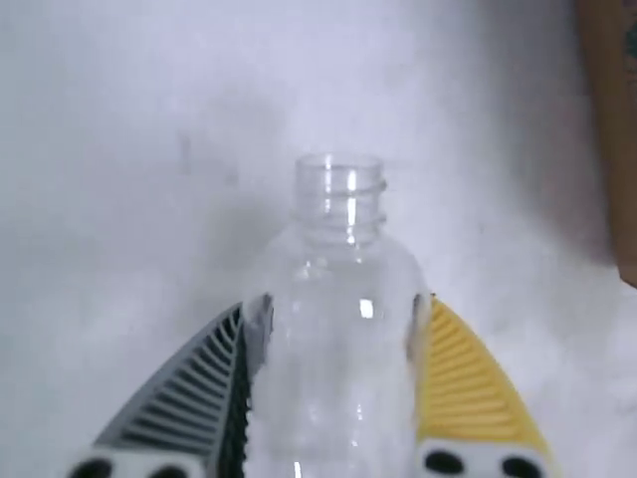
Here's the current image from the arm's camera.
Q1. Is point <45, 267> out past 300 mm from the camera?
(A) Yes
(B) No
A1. (B) No

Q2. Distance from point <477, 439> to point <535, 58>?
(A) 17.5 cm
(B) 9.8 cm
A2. (B) 9.8 cm

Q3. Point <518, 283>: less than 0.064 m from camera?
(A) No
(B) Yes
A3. (A) No

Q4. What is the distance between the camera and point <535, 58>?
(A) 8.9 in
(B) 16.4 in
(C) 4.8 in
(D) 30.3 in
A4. (C) 4.8 in

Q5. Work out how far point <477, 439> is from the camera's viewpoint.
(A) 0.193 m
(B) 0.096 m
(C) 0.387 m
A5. (B) 0.096 m

